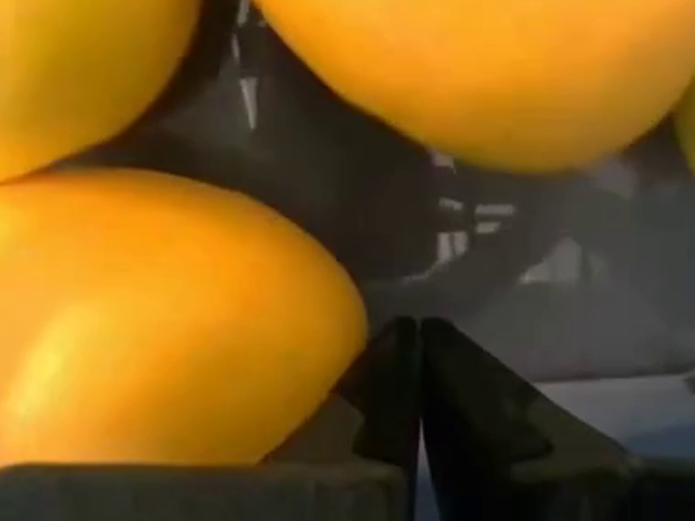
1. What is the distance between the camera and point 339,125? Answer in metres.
0.123 m
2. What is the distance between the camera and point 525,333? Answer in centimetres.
14.1 cm
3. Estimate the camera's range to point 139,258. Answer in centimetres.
8.9 cm
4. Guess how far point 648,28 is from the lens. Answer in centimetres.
7.0 cm
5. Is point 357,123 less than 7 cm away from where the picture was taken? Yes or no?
No
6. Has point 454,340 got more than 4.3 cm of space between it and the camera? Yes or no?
Yes
